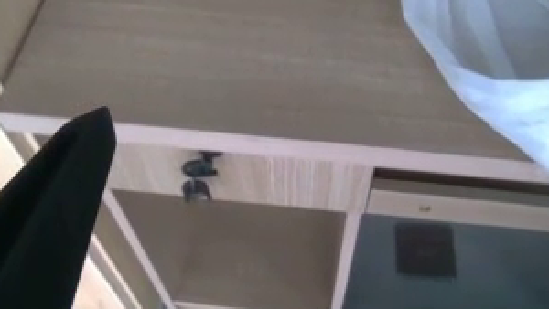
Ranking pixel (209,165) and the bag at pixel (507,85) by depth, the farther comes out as pixel (209,165).
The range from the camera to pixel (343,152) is 460 mm.
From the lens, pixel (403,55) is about 502 mm away.
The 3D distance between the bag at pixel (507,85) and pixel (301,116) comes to 154 mm.
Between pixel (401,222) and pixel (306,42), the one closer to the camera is pixel (306,42).
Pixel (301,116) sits 469 mm from the camera.
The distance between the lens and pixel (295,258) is 1027 mm.
